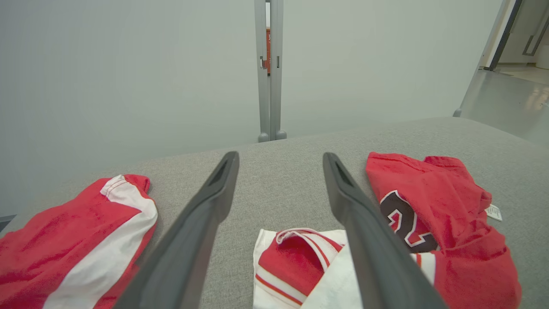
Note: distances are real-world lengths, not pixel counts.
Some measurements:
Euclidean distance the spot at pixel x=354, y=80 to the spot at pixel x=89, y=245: 81.3 centimeters
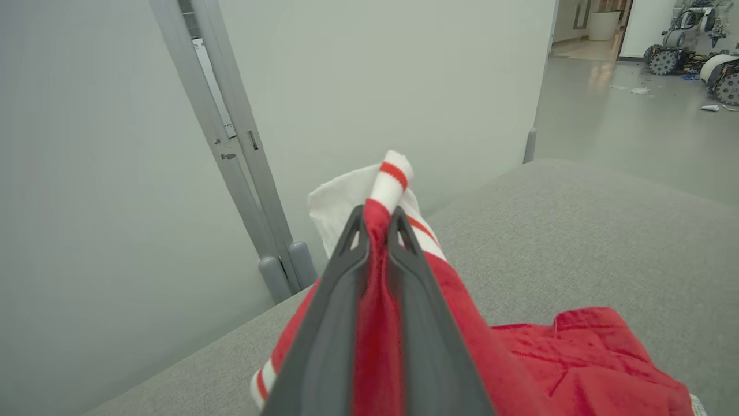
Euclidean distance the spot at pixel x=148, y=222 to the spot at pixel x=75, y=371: 30.5 centimeters
